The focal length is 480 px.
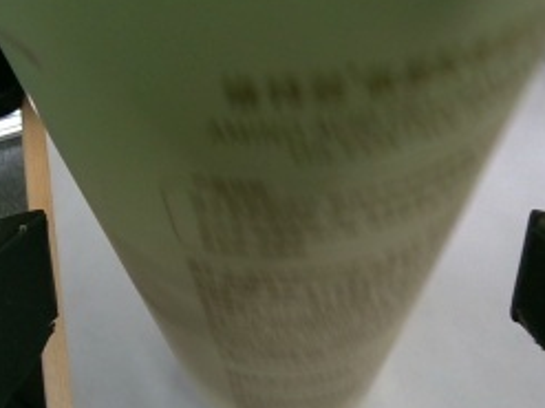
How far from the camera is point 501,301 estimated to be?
20.3cm

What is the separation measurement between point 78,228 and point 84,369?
71 mm

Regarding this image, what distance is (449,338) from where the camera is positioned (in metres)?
0.194

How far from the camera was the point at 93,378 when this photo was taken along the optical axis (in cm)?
18.8

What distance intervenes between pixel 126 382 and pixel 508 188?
0.634ft

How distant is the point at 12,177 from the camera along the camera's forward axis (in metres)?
1.095

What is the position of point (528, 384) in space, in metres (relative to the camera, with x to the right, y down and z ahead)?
(0.094, 0.066, 0.183)

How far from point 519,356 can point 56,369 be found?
0.181 m

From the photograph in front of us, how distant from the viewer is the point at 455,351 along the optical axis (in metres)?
0.191

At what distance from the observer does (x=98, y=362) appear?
191 mm

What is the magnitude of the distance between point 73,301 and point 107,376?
0.039 metres

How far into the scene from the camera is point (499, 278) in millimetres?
208

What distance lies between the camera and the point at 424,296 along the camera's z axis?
8.06 inches

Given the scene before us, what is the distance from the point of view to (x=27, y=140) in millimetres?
261

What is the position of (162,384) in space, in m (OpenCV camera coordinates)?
(-0.043, 0.071, 0.186)

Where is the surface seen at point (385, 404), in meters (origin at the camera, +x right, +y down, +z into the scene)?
(0.041, 0.074, 0.180)

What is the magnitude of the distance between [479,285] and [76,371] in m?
0.170
